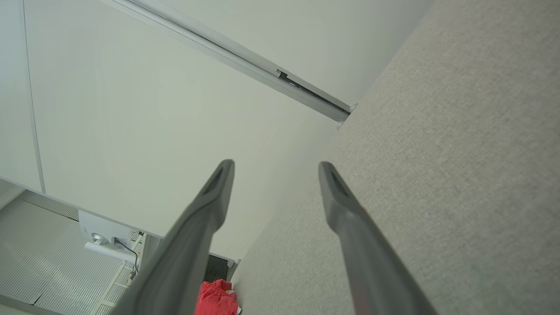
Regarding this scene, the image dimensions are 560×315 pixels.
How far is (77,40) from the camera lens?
0.603 metres

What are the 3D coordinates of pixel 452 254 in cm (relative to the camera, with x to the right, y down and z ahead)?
(12.2, 7.0, 14.4)

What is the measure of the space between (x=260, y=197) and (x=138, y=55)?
2.132 ft

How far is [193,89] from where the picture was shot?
0.661 meters

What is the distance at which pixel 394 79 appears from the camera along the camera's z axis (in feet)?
0.989

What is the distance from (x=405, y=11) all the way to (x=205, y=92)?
1.916 feet

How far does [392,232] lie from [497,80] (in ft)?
0.503

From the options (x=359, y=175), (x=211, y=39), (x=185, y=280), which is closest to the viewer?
(x=185, y=280)

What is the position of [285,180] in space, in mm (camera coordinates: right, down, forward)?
(26, 97, 843)

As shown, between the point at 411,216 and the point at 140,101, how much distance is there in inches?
31.68

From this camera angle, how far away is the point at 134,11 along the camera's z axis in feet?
1.810

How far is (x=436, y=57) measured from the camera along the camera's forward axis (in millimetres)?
238

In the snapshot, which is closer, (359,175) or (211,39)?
(359,175)

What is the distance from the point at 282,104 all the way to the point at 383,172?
19.04 inches

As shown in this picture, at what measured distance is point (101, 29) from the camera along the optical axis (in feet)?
1.909

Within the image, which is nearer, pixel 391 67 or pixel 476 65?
pixel 476 65

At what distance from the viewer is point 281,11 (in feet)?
1.751

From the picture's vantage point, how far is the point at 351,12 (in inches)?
20.70

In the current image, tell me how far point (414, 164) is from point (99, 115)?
948 millimetres

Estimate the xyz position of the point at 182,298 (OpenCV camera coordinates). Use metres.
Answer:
(-0.025, 0.037, 0.054)

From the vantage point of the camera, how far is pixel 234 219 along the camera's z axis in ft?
3.252

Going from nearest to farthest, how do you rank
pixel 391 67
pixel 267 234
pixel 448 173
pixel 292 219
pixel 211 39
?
pixel 448 173, pixel 391 67, pixel 292 219, pixel 267 234, pixel 211 39
